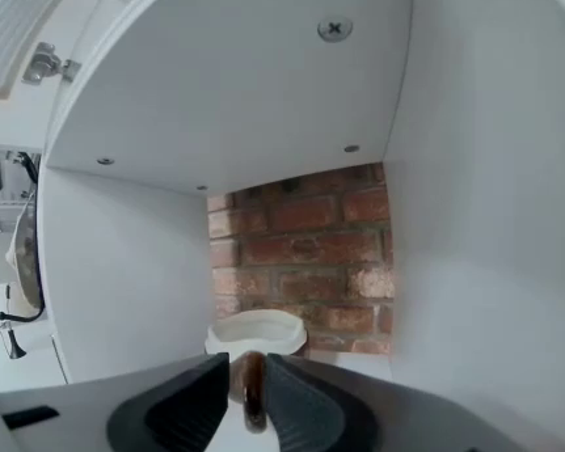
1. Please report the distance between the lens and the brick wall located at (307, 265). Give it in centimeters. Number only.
33
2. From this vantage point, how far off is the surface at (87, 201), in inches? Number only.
5
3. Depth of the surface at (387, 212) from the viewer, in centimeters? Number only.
29
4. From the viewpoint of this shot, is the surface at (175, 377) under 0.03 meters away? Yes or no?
No.
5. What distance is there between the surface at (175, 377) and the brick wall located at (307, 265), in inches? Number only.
11
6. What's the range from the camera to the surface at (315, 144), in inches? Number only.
7
